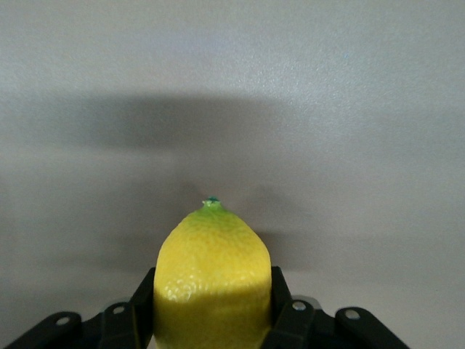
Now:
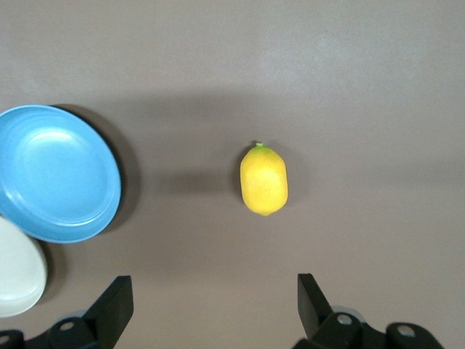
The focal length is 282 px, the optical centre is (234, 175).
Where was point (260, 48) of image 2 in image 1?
out of view
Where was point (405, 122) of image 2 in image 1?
out of view
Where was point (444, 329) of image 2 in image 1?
out of view
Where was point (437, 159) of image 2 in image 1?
out of view
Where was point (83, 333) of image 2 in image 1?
on the gripper
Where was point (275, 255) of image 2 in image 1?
out of view
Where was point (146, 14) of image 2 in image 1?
out of view
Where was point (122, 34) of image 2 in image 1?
out of view
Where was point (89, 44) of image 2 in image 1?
out of view
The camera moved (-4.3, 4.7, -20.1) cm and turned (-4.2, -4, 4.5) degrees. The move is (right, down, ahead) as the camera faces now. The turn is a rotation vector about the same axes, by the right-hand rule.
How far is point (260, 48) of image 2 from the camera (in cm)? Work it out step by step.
In image 1: out of view, so can't triangulate
Depth by eye: about 33.6 cm
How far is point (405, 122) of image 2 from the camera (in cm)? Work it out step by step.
In image 1: out of view, so can't triangulate
Depth by eye: about 34.8 cm
